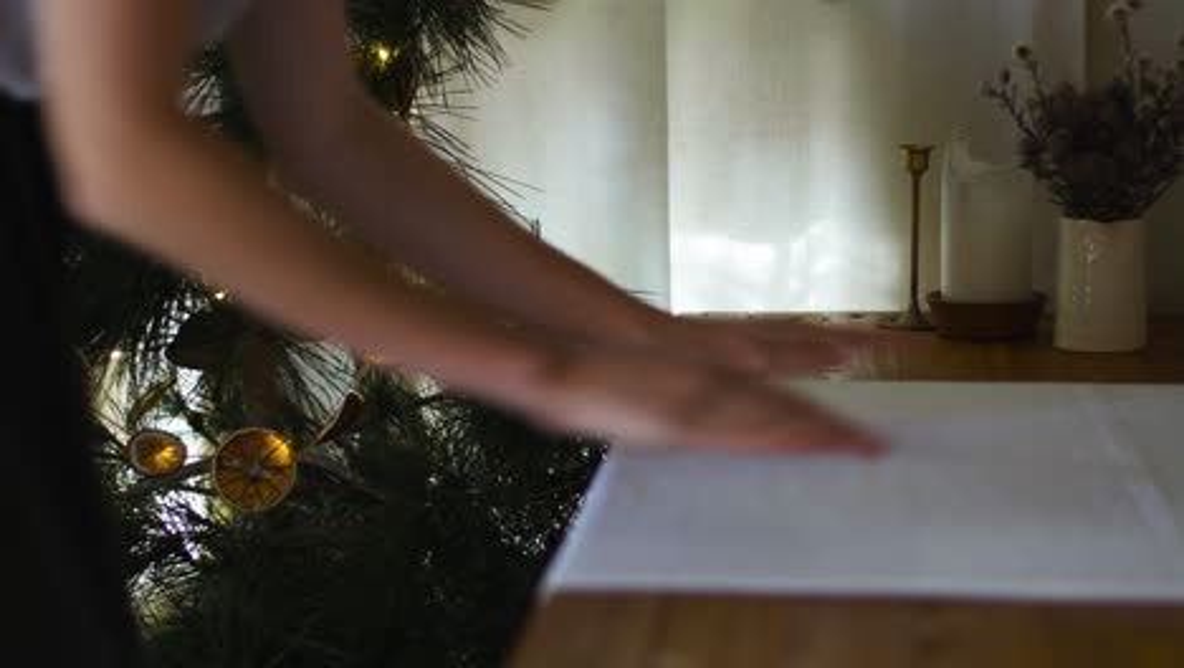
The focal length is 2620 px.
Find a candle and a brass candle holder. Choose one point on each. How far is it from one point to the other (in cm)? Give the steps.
Candle: at (985, 228), depth ≈ 252.6 cm
Brass candle holder: at (914, 256), depth ≈ 260.2 cm
Difference across the image ≈ 6.4 cm
Depth difference = 260.2 − 252.6 = 7.6 cm
Straight-line distance = √(difference across the image² + depth difference²) = √(6.4² + 7.6²) = 9.9 cm
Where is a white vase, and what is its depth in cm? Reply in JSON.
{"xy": [1101, 287], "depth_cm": 247.4}
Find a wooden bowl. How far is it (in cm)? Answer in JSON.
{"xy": [985, 320], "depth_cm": 252.1}
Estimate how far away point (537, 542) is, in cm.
259.6
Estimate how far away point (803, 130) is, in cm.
263.4
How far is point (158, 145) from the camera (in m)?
1.453
